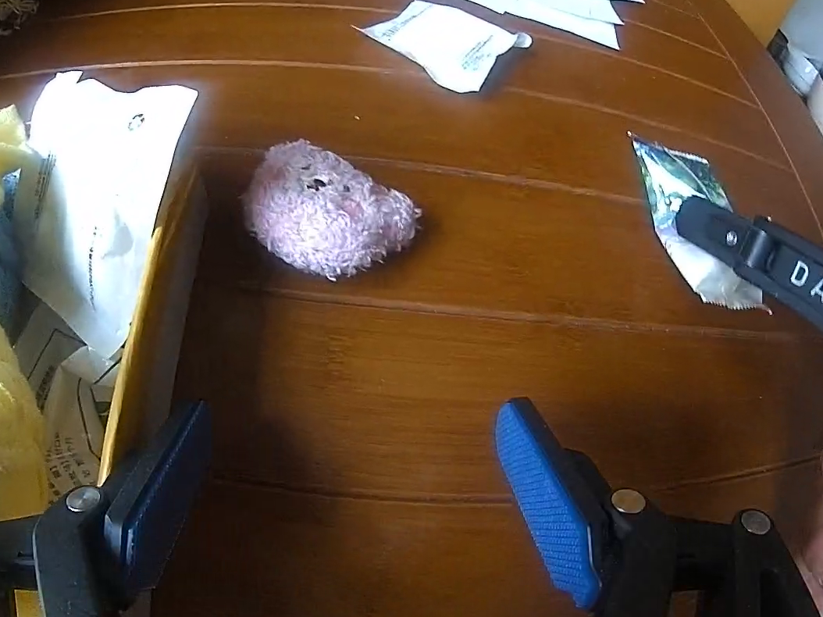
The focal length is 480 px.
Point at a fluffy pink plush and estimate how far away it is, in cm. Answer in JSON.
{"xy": [330, 220], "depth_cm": 14.4}
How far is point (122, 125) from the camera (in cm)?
12.9
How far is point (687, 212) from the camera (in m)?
0.156
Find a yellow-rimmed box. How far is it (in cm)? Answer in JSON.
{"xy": [151, 298], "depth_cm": 12.2}
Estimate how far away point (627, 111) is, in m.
0.229
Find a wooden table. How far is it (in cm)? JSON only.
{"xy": [440, 360], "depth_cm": 15.6}
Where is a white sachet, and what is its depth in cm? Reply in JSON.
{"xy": [440, 44], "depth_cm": 23.0}
